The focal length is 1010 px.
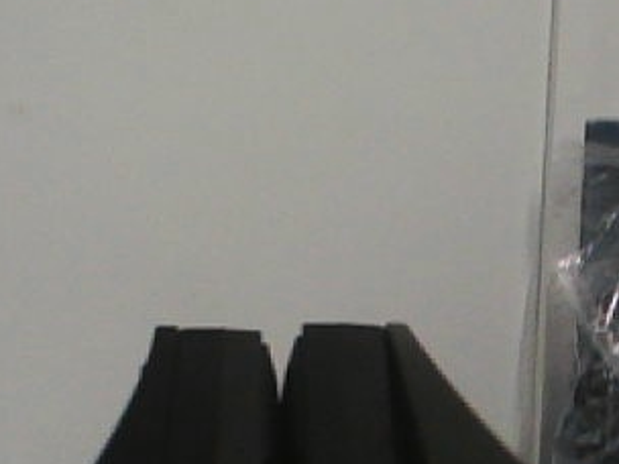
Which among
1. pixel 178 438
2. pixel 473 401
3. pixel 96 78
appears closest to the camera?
pixel 178 438

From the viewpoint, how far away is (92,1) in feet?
2.459

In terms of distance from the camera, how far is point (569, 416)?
731 millimetres

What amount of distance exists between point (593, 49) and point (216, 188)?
317 mm

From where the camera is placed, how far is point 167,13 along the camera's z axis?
756 mm

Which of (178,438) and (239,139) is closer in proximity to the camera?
(178,438)

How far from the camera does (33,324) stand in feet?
2.486

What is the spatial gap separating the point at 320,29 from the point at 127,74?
15.3 cm

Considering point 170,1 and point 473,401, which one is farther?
point 473,401

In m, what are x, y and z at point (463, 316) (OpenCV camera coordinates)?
(0.118, 0.065, 0.793)

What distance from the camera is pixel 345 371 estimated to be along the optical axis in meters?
0.102

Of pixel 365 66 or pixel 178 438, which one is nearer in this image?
pixel 178 438

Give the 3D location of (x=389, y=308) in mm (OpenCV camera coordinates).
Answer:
(61, 58, 787)

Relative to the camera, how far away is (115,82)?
755 millimetres

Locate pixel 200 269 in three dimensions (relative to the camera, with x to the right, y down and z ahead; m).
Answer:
(-0.083, 0.029, 0.768)

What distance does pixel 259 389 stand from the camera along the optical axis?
3.90 inches

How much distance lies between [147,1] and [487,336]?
0.369 meters

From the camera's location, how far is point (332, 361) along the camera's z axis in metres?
0.103

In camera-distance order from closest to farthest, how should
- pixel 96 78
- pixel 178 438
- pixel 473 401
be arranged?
pixel 178 438 → pixel 96 78 → pixel 473 401

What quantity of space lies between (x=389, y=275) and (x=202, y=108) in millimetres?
194

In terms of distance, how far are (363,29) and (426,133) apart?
9.5 cm

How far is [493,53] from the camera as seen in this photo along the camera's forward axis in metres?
0.787

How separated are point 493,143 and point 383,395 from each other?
708 mm
